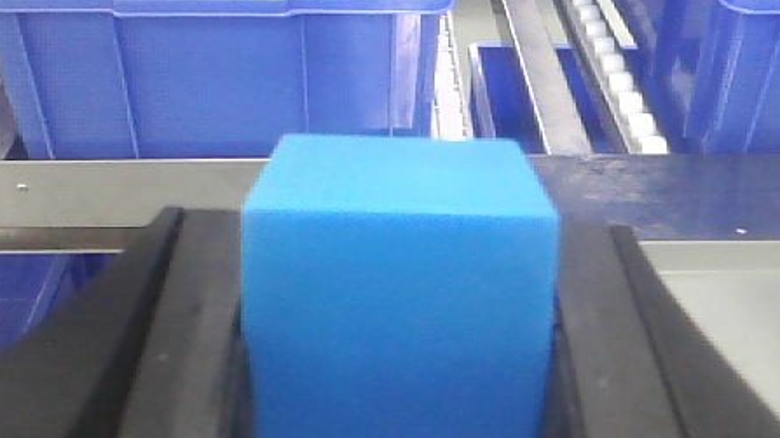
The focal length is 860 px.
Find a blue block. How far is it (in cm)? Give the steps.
Position in the image: (398, 257)
Edge pixels: (243, 314), (552, 314)
Apparent size = 552 - 243 = 309 px
Real size ≈ 3.3 cm
Distance = focal length · real size / apparent size = 860 · 3.3 / 309 = 9.2 cm
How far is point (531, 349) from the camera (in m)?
0.094
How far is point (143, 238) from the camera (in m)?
0.108
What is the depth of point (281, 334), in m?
0.094
